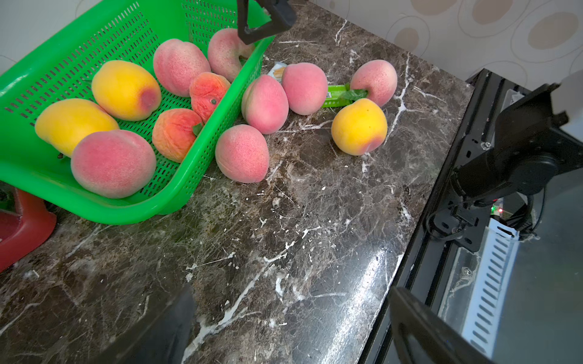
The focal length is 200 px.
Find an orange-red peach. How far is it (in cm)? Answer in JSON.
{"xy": [173, 135], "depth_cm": 26.7}
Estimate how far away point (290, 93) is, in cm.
32.7
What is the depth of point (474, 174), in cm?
29.7
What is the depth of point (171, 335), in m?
0.079
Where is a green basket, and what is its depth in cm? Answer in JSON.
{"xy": [122, 31], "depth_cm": 33.7}
